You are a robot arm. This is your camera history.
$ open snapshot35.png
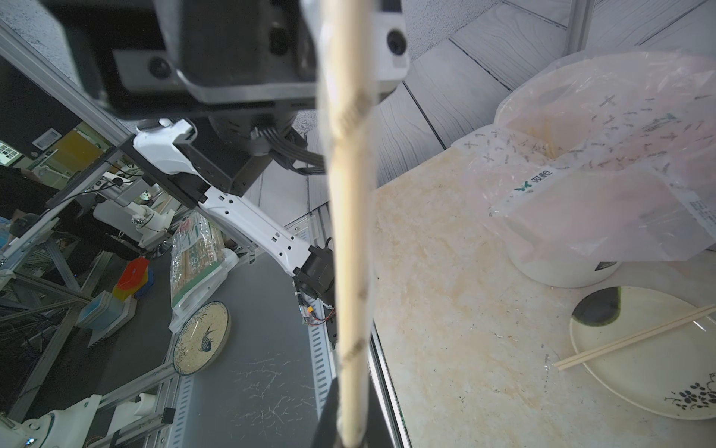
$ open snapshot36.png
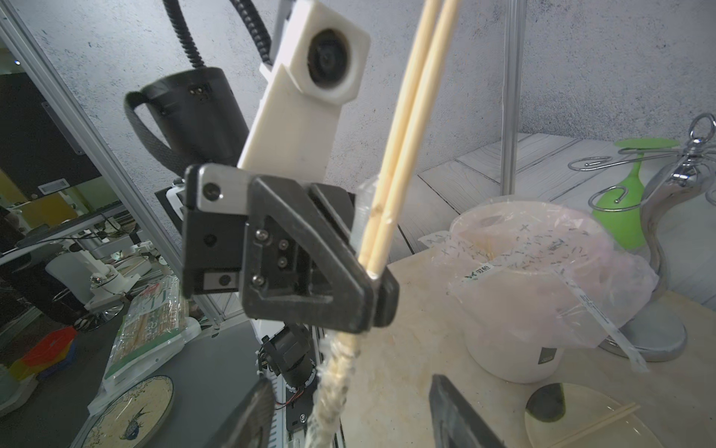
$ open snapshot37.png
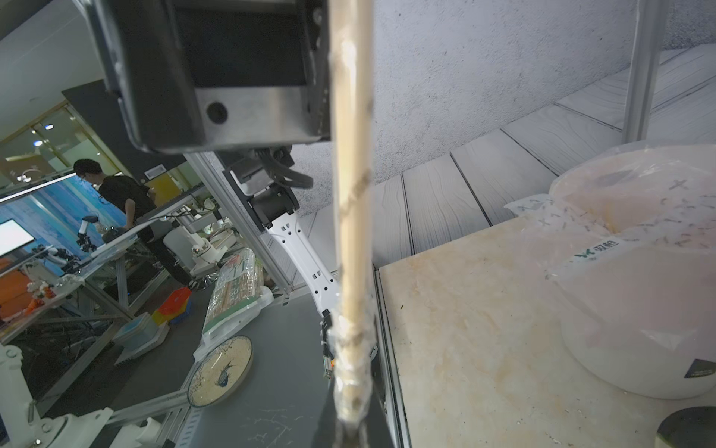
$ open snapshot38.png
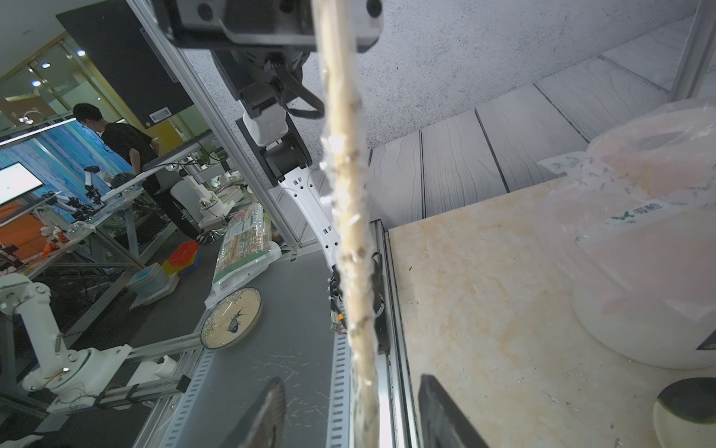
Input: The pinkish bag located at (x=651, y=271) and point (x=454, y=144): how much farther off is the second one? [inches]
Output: 15.8
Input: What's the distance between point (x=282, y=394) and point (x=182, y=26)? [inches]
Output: 5.6
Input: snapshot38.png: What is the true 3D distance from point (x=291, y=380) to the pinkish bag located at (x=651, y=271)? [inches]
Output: 20.6
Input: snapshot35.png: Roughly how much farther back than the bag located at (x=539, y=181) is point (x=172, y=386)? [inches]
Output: 14.6
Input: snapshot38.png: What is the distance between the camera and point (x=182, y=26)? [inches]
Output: 4.1
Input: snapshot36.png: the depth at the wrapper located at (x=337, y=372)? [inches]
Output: 3.7
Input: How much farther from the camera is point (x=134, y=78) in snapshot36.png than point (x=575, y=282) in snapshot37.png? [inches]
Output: 9.0
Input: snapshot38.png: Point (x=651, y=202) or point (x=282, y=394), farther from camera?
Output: point (x=651, y=202)
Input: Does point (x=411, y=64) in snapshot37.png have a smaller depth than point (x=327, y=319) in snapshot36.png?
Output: no
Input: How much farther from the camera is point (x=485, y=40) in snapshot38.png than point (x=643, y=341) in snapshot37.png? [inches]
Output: 10.3
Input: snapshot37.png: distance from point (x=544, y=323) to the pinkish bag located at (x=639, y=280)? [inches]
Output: 9.6
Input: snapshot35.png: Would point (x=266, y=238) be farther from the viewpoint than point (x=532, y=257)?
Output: yes
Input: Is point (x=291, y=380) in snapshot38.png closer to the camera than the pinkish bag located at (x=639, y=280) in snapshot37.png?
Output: no
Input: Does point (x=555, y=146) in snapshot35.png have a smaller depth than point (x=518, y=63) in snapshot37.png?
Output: yes
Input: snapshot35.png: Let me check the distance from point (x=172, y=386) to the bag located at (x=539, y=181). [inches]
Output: 32.9
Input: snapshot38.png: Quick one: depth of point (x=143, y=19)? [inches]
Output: 18.5
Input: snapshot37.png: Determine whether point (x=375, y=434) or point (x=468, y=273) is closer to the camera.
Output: point (x=375, y=434)
